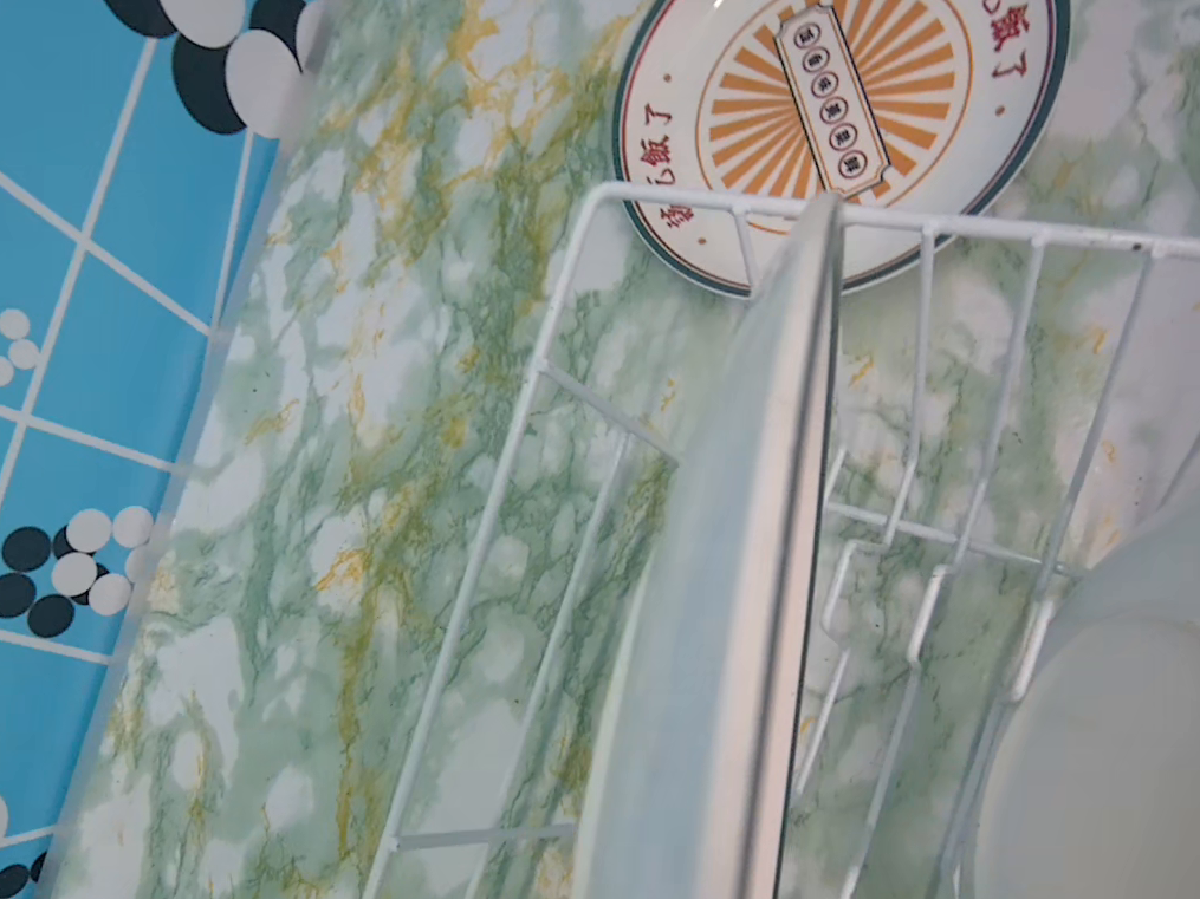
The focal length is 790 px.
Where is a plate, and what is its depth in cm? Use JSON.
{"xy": [902, 1], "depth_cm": 32.8}
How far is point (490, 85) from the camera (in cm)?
42.2
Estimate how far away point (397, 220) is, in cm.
43.4
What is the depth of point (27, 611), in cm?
45.8
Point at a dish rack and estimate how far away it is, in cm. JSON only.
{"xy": [965, 542], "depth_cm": 28.5}
